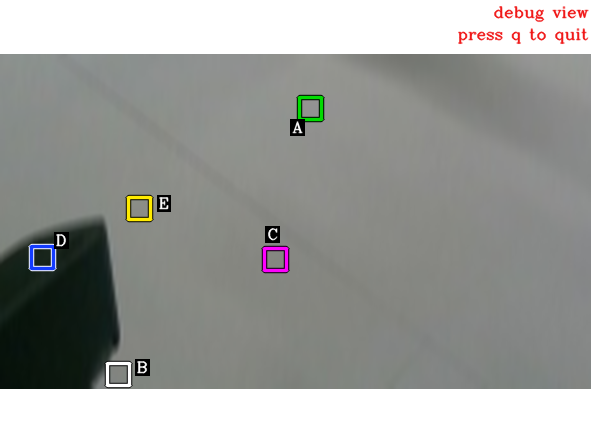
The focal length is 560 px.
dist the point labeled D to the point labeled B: 14.4 cm.
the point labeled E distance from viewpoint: 24.8 cm.
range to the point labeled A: 26.9 cm.
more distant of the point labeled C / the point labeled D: The point labeled C.
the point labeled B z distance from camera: 21.2 cm.
